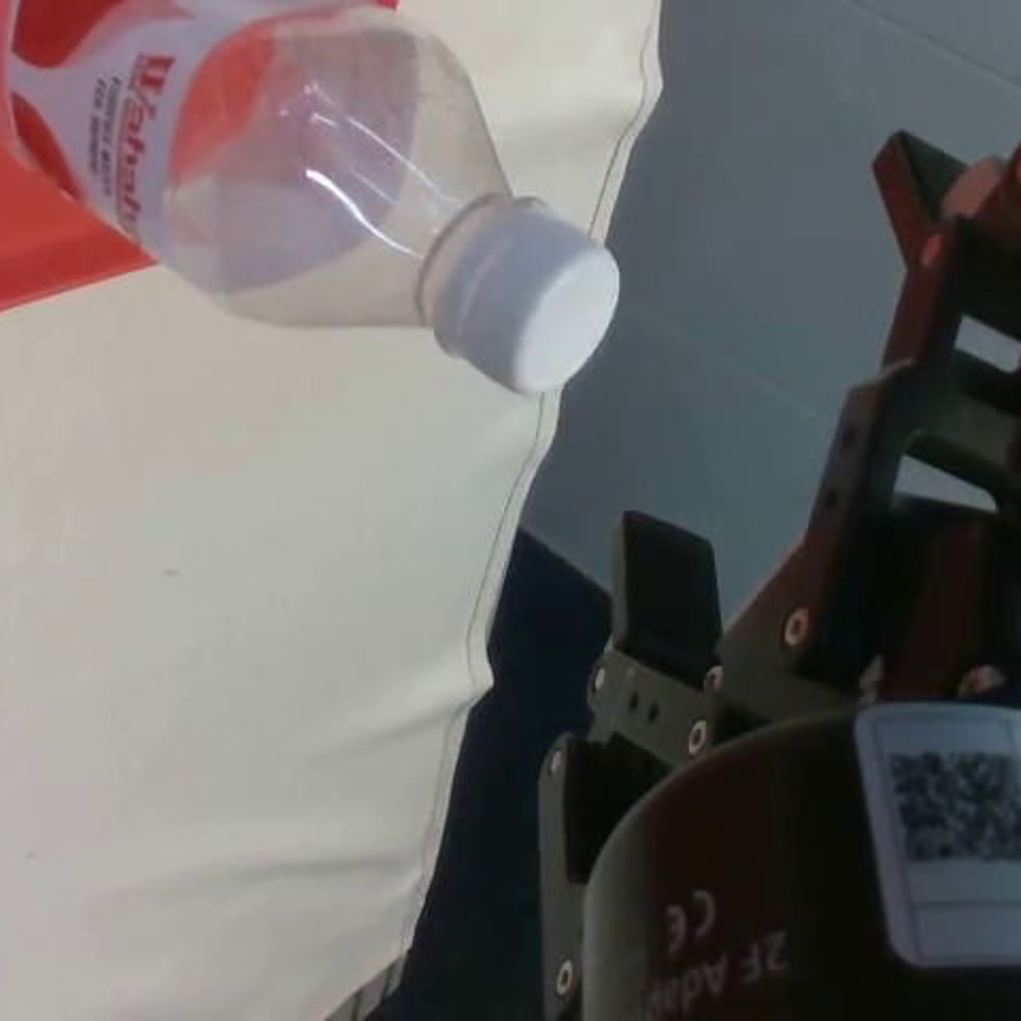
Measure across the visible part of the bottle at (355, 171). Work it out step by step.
Physical size: about 12.8 cm
Edge pixels: (5, 75), (586, 235)
Size in pixels = sqrt((586 - 5)^2 + (235 - 75)^2) = 603 px
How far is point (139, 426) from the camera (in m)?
0.502
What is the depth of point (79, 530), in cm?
51.0
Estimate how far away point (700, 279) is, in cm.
116.6
